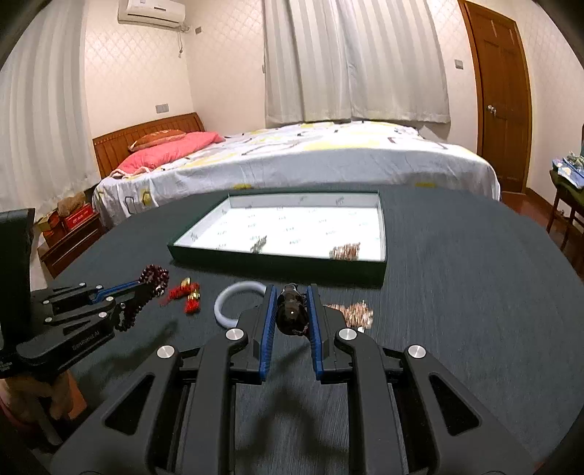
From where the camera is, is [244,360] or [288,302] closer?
[244,360]

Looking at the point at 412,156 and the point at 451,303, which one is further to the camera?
the point at 412,156

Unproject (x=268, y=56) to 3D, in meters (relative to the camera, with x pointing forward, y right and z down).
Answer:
(1.566, -0.217, -1.626)

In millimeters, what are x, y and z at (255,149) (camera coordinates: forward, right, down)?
(889, -152, -358)

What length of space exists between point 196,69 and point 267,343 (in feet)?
8.992

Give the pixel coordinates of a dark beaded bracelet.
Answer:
[290,313]

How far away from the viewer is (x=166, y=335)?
21.4 cm

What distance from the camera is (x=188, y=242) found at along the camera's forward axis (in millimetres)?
381

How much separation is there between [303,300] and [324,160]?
57.5 centimetres

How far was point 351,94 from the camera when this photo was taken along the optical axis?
1.604 metres

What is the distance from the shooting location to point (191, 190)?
805 mm

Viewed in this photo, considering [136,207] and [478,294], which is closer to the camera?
[478,294]

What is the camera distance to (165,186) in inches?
33.42

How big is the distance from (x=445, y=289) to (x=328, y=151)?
1.683ft

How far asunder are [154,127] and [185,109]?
553 millimetres

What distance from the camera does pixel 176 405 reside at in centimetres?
5.0

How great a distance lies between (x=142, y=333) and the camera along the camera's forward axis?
21.6 centimetres

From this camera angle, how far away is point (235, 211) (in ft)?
1.618
